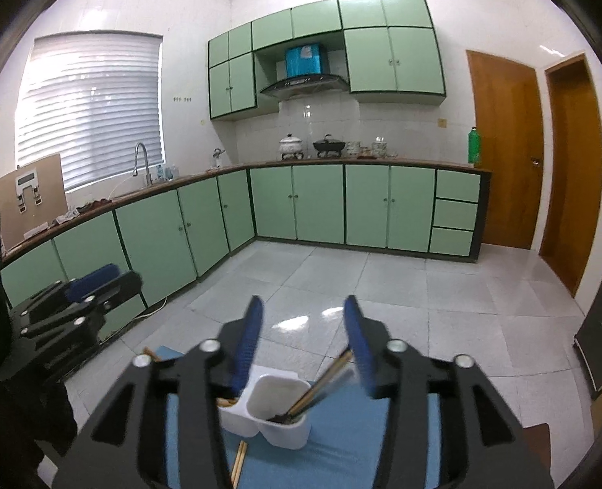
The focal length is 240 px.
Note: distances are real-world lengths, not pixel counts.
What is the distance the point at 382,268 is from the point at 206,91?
253.7 centimetres

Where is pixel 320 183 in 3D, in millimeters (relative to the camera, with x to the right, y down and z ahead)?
(161, -508, 1901)

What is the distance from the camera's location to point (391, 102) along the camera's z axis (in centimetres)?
178.8

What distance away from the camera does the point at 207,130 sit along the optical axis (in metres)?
2.21

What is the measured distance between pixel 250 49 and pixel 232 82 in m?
0.41

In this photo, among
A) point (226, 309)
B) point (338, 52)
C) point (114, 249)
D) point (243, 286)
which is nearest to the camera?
point (114, 249)

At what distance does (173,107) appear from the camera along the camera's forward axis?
1.74 metres

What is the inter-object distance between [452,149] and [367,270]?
1.45 metres

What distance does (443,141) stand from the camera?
69.13 inches

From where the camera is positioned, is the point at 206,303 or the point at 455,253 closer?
the point at 206,303

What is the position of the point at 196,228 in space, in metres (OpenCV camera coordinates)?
(-0.777, -0.116, 1.617)

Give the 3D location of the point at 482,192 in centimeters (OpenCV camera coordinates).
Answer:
(136.7, -39.6, 134.3)

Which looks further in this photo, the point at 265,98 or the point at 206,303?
the point at 265,98

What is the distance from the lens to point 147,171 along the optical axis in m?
1.53

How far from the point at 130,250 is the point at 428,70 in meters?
2.44

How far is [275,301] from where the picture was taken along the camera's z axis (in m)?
1.44

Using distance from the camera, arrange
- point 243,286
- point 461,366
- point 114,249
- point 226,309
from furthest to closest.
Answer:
point 243,286
point 226,309
point 114,249
point 461,366

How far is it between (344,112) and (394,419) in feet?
8.04

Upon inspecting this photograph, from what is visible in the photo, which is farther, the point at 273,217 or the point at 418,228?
the point at 273,217

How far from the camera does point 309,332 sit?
46.13 inches

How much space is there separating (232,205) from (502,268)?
2462 millimetres

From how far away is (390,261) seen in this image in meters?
1.79

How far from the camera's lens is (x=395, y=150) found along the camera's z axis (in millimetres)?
1999
